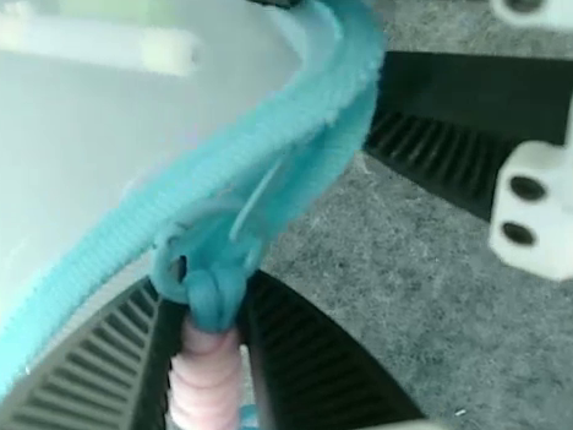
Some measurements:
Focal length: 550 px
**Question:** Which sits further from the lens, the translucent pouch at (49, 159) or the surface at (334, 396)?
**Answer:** translucent pouch at (49, 159)

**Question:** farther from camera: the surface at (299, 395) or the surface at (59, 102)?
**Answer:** surface at (59, 102)

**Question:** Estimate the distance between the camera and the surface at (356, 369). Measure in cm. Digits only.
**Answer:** 9.2

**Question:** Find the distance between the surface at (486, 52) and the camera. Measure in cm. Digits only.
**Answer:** 22.3

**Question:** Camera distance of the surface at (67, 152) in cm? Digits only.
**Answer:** 23.9

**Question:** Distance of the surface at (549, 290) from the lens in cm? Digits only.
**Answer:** 24.1

